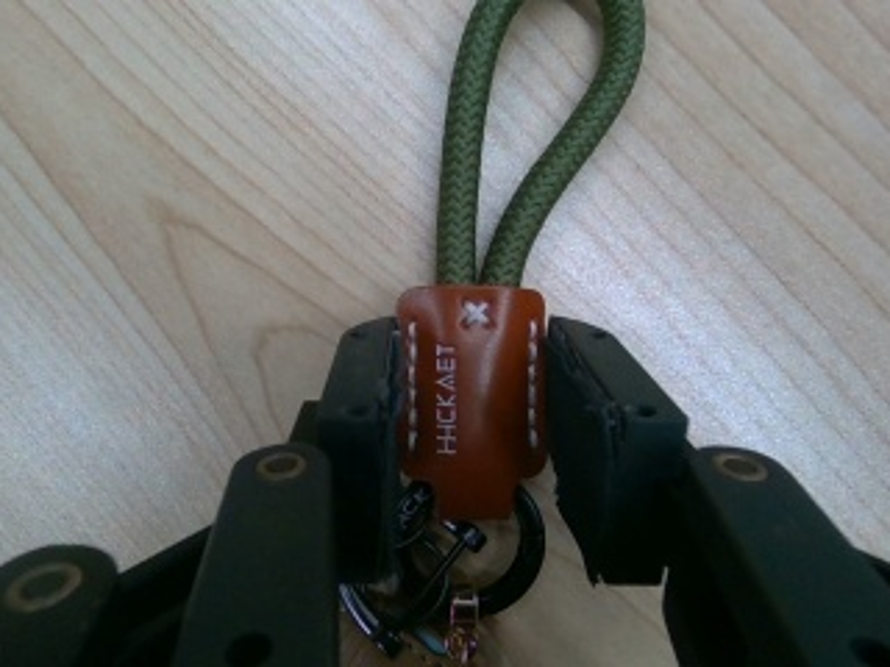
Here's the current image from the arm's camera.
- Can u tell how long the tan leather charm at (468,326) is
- 3.3 centimeters
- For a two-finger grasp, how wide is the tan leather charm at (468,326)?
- 2.0 centimeters
